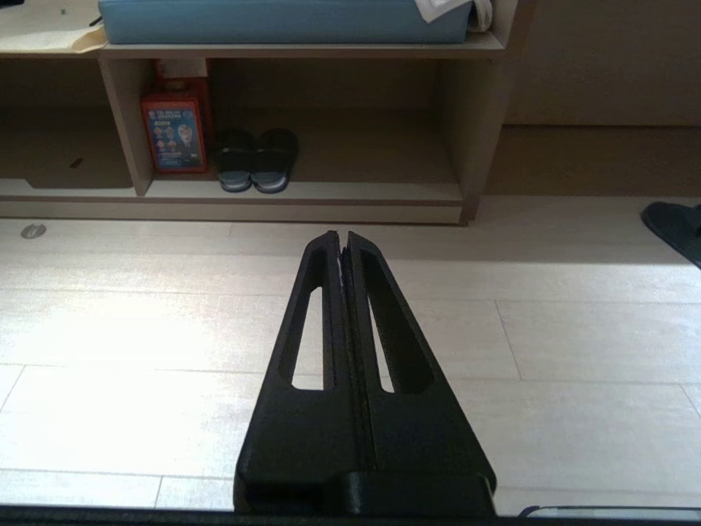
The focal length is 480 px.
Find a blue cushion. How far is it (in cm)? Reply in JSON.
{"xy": [354, 30], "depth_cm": 90.3}
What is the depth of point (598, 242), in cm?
112.4
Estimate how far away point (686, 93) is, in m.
1.440
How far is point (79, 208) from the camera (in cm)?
119.1
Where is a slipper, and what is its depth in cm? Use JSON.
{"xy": [688, 227], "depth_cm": 109.4}
